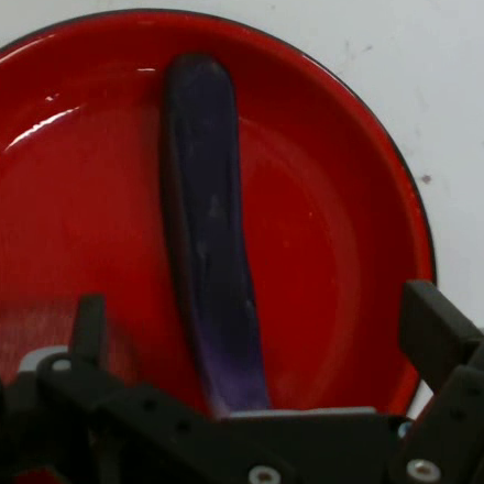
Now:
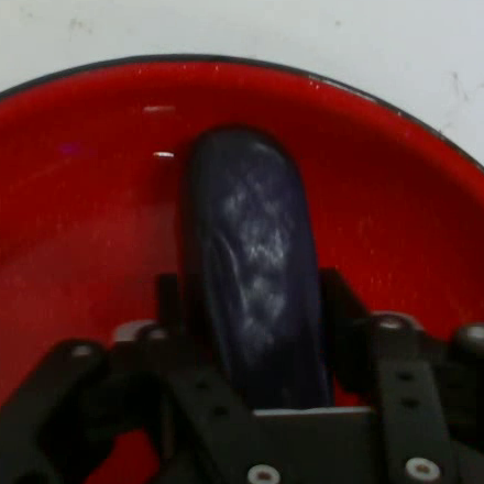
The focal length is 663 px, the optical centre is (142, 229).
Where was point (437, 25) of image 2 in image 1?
[338, 11]
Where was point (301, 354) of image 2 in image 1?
[224, 174]
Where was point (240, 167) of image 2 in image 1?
[197, 73]
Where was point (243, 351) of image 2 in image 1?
[190, 170]
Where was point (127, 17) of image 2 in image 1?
out of view
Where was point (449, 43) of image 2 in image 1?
[345, 22]
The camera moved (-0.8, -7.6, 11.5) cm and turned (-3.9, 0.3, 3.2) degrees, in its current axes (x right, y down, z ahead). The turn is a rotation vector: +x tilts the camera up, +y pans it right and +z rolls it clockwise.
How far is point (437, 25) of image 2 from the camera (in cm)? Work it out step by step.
Same point in image 1: (338, 11)
Lens distortion: small
Corrected for the turn = (338, 11) rotated by (3.9, -0.3, -3.2) degrees = (325, -51)
Disparity in x = 325 - 437 = -112 px
Pixels from centre = 325 - 142 = 183 px
Depth = (focal length * move right - pixels from centre * move ahead) / disparity = (663 * (-0.8) - 183 * 11.5) / (-112) = (-530.4 - 2104.5) / (-112) = -2634.9 / (-112) = 23.5 cm
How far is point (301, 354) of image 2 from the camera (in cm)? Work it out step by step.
Same point in image 1: (224, 174)
Lens distortion: small
Corrected for the turn = (224, 174) rotated by (3.9, -0.3, -3.2) degrees = (217, 124)
Disparity in y = 124 - 354 = -230 px
Pixels from centre = 124 - 229 = -105 px
Depth = (focal length * move down - pixels from centre * move ahead) / disparity = (663 * (-7.6) - (-105) * 11.5) / (-230) = (-5038.8 - (-1207.5)) / (-230) = -3831.3 / (-230) = 16.7 cm
